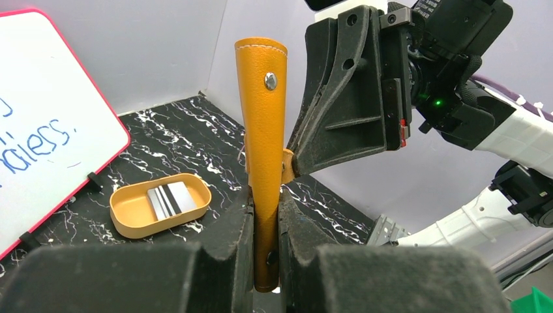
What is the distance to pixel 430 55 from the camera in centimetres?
24.8

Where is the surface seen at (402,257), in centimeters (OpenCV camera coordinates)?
(1.5, 1.1, 3.2)

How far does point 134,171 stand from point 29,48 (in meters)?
0.289

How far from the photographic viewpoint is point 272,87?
0.107 meters

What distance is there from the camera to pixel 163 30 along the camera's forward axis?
0.741 meters

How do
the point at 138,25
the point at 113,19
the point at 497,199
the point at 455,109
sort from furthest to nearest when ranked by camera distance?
the point at 138,25 > the point at 113,19 > the point at 497,199 > the point at 455,109

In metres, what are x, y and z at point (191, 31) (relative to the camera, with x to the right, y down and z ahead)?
(-0.233, -0.371, 0.816)

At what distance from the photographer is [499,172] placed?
435 millimetres

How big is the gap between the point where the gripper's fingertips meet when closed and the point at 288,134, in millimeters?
755

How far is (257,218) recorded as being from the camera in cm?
11.4

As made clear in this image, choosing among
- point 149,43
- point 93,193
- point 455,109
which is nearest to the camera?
point 455,109

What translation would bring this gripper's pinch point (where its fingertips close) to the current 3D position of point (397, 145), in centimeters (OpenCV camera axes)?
(9.1, -2.7, 4.9)

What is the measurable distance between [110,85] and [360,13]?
702mm

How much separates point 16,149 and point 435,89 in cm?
59.1

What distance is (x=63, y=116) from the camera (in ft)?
1.700

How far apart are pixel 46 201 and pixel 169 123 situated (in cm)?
39.3

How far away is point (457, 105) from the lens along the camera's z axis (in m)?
0.259

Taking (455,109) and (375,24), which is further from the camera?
(455,109)

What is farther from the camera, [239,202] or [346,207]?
[346,207]

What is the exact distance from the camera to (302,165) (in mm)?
164

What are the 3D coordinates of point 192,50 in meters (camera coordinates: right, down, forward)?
(-0.242, -0.334, 0.864)

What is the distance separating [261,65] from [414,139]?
0.695m

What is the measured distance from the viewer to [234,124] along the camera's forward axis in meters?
0.928

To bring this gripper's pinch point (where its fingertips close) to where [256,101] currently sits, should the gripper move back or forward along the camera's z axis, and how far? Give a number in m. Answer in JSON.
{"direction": "back", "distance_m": 0.043}

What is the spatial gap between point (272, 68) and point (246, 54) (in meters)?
0.011

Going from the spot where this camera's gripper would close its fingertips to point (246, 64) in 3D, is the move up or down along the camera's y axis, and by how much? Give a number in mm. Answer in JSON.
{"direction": "up", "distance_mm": 53}

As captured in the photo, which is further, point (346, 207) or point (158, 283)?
point (346, 207)
